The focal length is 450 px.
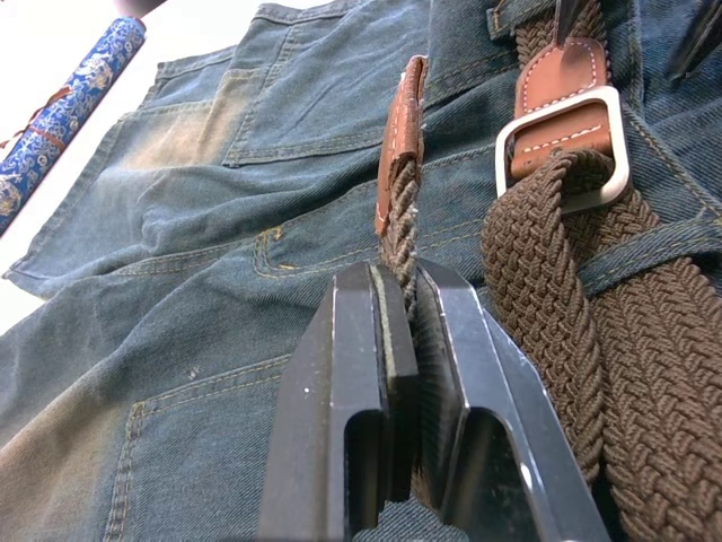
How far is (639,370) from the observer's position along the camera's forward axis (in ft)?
0.350

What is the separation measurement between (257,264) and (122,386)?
0.093 m

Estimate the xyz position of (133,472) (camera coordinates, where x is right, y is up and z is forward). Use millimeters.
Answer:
(-109, -97, 212)

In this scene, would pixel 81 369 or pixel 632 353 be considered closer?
pixel 632 353

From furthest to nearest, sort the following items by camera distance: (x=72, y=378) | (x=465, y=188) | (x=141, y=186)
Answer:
(x=141, y=186) → (x=72, y=378) → (x=465, y=188)

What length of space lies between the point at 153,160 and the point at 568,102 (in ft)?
1.137

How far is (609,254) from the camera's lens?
132 mm

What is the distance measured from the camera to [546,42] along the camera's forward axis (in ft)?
0.613

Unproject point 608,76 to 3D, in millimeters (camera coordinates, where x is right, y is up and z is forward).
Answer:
(94, 73, 165)

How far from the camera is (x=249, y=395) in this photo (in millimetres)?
197

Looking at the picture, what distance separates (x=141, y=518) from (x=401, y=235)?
0.637 feet

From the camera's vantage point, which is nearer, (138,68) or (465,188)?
(465,188)

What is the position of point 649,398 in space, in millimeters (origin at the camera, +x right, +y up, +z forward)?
(66, -29, 100)

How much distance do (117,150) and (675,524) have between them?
0.502 m

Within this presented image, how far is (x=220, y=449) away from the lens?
0.630 feet

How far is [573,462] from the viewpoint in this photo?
0.056 m

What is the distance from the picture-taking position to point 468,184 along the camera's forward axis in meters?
0.189

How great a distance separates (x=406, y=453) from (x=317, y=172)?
0.695ft

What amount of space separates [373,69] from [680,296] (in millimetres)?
234

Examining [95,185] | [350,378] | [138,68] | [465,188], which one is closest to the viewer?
[350,378]

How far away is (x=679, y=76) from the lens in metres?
0.164

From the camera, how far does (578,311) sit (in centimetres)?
11.4
